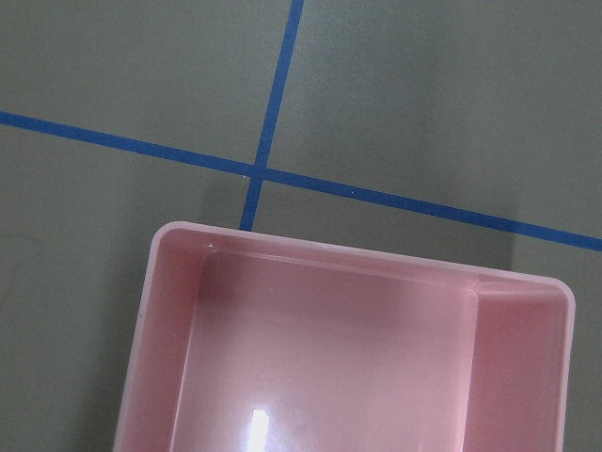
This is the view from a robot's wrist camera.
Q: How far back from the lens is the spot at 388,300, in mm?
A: approximately 344 millimeters
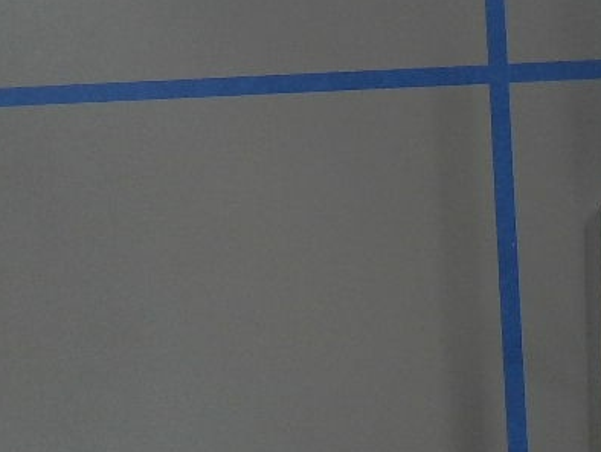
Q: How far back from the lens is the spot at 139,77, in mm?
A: approximately 378 millimeters
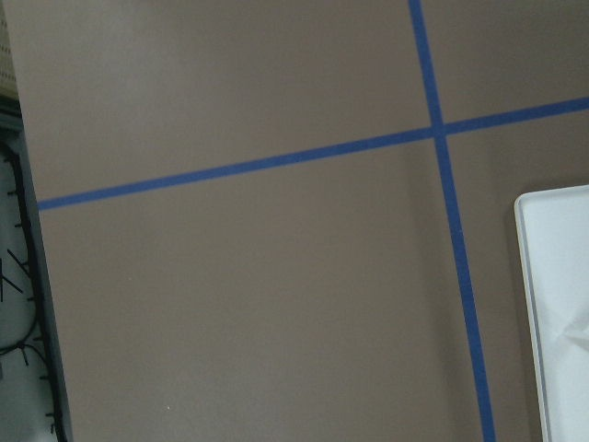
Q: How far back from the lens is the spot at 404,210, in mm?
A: approximately 372 millimeters
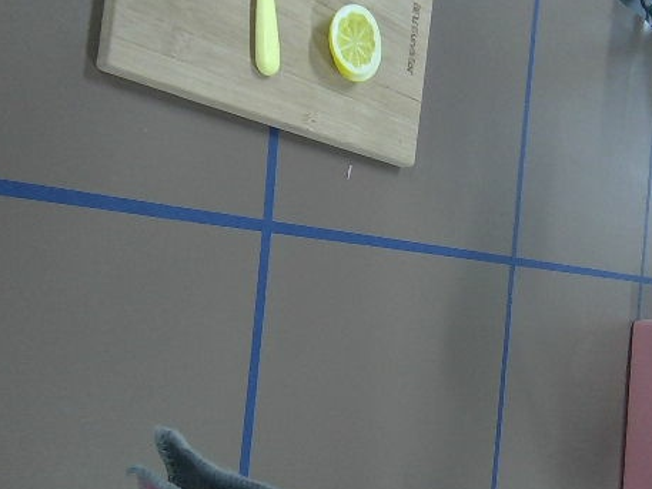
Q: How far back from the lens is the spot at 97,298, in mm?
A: approximately 444 millimeters
